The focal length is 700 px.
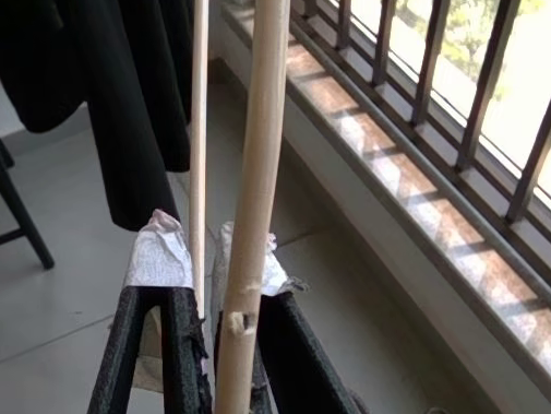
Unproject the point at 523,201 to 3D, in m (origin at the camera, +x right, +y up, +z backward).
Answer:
(0.363, 0.005, -1.150)

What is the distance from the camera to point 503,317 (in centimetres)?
114.1

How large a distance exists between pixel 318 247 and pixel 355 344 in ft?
0.825

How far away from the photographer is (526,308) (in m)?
1.148

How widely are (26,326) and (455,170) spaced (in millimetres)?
908

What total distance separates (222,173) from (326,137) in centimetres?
36.2

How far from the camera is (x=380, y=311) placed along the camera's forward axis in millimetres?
1476

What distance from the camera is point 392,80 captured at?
4.648 ft

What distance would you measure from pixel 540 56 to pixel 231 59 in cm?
91.1

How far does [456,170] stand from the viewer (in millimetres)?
1270

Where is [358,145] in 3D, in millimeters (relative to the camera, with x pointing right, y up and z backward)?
(149, 112, -1396)

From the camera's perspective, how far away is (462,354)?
131.1cm

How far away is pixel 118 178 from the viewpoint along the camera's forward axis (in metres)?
0.884

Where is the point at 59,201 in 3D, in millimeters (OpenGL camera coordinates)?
(-534, 17, -1707)

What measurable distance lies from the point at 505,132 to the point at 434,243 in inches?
7.92

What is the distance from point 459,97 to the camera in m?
1.280

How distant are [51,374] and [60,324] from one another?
4.74 inches

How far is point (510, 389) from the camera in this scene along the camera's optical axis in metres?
1.193
